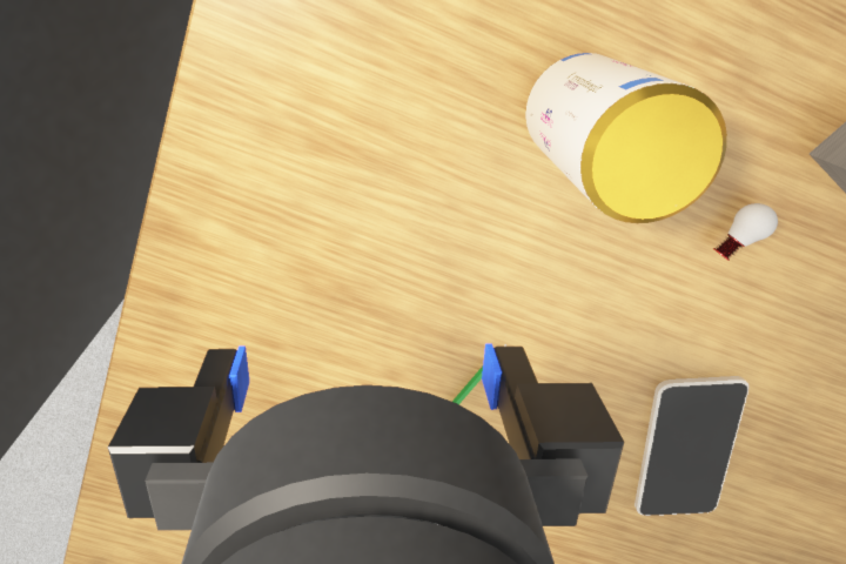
[request] left shift needed to align gripper with the phone? Reply YES or NO.
[reply] NO
[request] In this wrist-cam shot, is the can on the left or the right side of the fingers?
[reply] right
[request] As seen by the hand camera, should the hand move up or down to line up on the phone?
[reply] down
